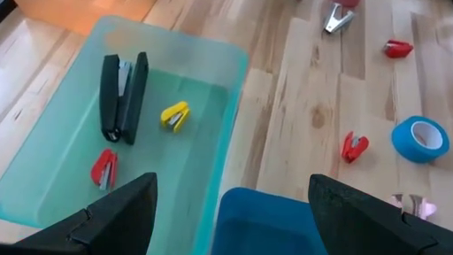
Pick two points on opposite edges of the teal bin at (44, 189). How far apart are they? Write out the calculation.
Real size ≈ 19.6 cm
Edge pixels: (42, 115), (224, 160)
Apparent size = sqrt((224 - 42)^2 + (160 - 115)^2) = 187 px
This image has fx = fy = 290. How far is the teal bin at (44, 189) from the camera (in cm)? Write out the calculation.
Distance = focal length * real size / apparent size = 290 * 19.6 / 187 = 30.4 cm
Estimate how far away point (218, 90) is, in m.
0.402
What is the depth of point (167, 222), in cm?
30.9
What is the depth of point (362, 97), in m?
0.430
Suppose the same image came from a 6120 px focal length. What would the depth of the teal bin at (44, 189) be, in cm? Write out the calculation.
Distance = focal length * real size / apparent size = 6120 * 19.6 / 187 = 641.5 cm
